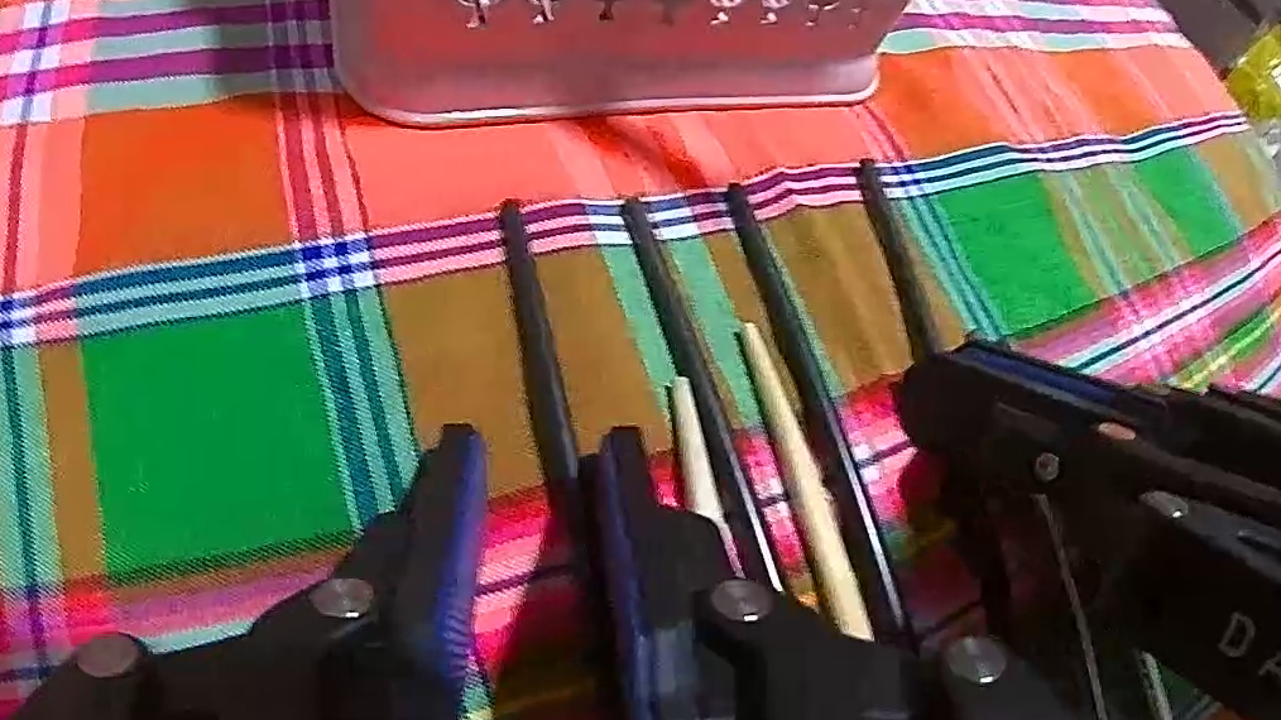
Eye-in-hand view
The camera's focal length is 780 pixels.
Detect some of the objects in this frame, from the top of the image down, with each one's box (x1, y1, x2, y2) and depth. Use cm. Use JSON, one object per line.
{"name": "black chopstick", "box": [857, 159, 942, 361], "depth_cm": 15.7}
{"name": "black chopstick", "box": [725, 184, 916, 647], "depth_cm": 12.2}
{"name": "black chopstick", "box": [622, 198, 783, 589], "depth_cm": 12.7}
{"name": "black chopstick", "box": [499, 200, 582, 536], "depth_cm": 13.2}

